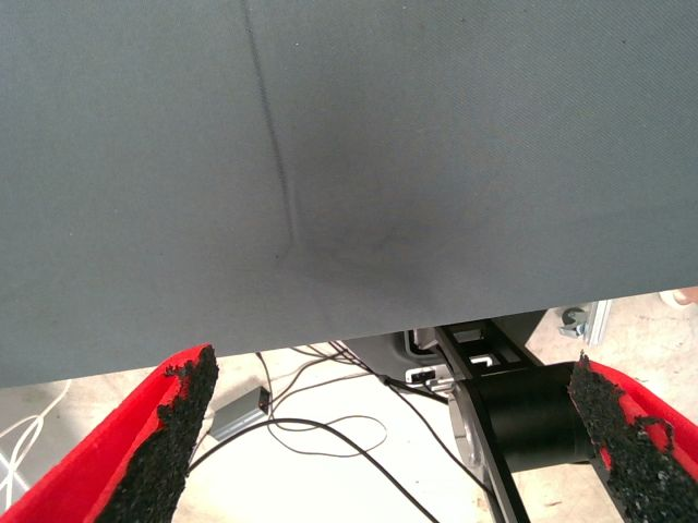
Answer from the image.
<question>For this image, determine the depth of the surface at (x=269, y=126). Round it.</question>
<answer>Its depth is about 20 cm.</answer>
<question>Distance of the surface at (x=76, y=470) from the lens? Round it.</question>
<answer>It's roughly 6 cm from the lens.</answer>
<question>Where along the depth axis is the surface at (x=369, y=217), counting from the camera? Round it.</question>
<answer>The depth is 23 cm.</answer>
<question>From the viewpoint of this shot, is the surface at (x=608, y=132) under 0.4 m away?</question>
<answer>yep</answer>
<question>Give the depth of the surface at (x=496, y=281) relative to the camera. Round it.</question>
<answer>I'd estimate 25 cm.</answer>
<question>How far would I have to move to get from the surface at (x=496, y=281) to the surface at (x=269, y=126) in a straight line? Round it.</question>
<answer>~15 cm</answer>
